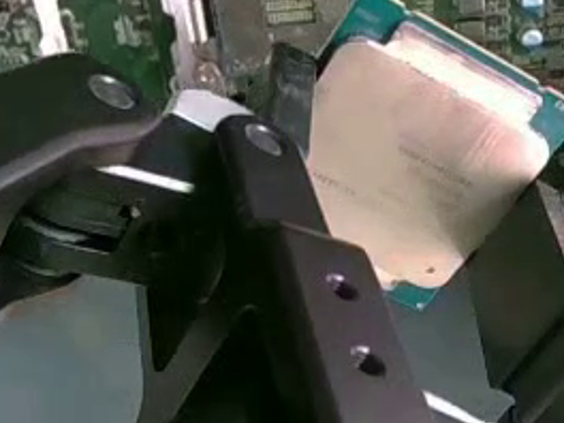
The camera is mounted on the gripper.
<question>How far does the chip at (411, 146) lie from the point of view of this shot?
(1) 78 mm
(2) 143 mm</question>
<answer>(2) 143 mm</answer>
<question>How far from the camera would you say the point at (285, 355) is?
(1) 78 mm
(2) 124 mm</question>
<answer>(1) 78 mm</answer>
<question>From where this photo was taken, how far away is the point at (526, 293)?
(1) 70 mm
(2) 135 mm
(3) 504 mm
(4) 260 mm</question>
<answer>(2) 135 mm</answer>
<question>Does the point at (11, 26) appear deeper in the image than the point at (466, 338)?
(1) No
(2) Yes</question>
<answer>(2) Yes</answer>
